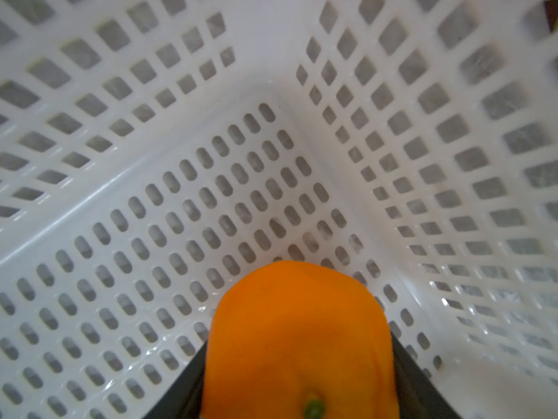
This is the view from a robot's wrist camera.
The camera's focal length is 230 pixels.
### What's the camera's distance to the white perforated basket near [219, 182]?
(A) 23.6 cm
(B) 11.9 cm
B

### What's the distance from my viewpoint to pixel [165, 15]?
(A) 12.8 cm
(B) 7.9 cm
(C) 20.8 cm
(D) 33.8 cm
B

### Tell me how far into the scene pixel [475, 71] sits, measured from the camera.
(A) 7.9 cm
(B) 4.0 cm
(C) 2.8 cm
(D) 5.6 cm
D

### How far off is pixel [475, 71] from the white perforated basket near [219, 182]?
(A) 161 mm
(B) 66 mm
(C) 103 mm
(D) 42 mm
C

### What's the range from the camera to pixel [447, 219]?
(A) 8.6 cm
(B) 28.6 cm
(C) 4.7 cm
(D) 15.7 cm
A

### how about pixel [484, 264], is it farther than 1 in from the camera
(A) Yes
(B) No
A

